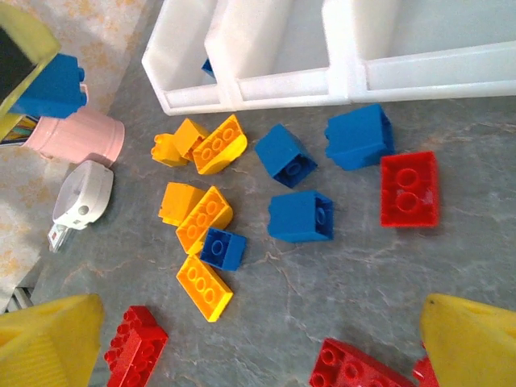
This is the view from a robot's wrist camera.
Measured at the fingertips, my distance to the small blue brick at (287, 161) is 16.9 centimetres.
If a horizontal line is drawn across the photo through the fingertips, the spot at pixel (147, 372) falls below it.
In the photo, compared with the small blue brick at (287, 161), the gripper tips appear lower.
